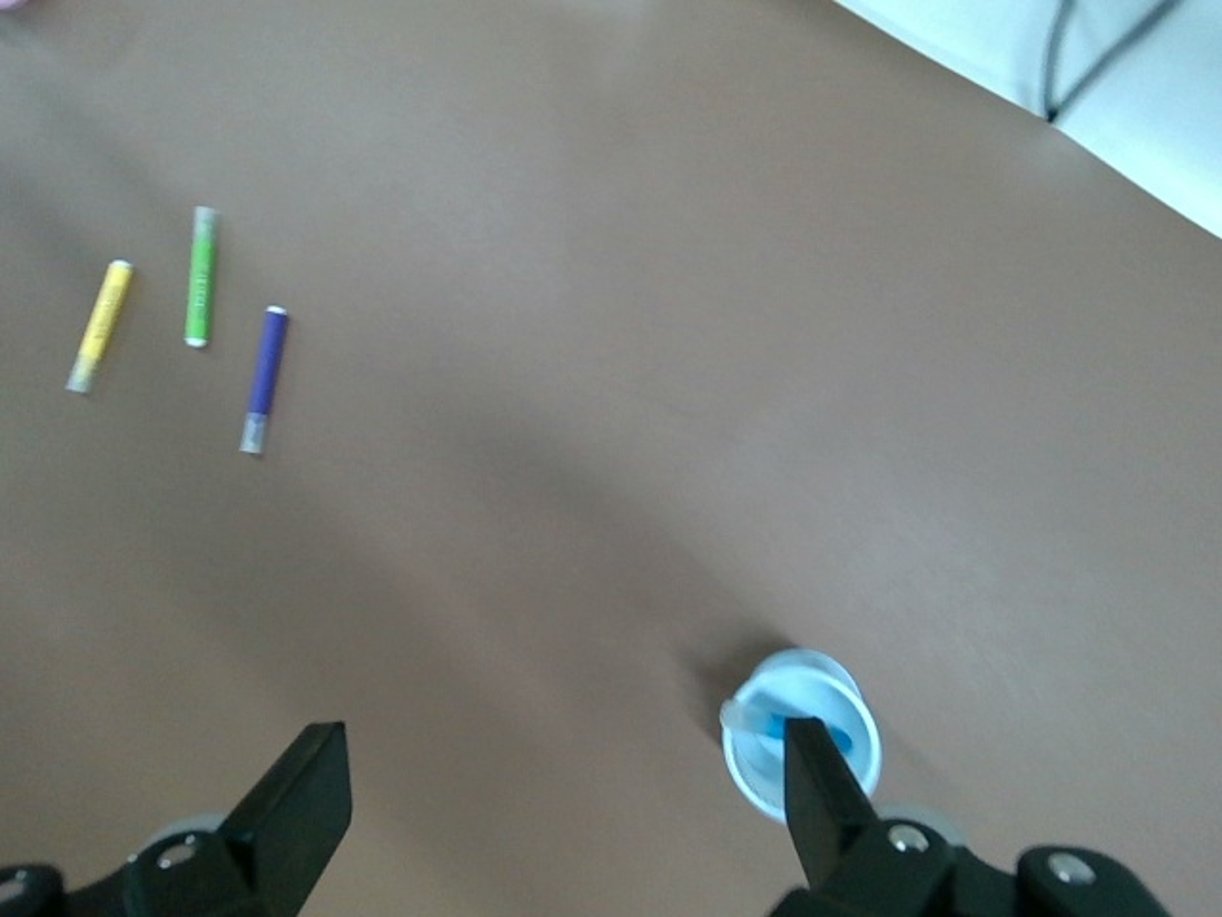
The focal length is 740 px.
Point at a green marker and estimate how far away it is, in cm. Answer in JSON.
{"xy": [205, 218], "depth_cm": 69.1}
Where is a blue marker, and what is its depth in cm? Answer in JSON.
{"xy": [277, 319], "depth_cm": 65.5}
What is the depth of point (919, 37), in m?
0.56
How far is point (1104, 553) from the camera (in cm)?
49.2
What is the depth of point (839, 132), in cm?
56.4
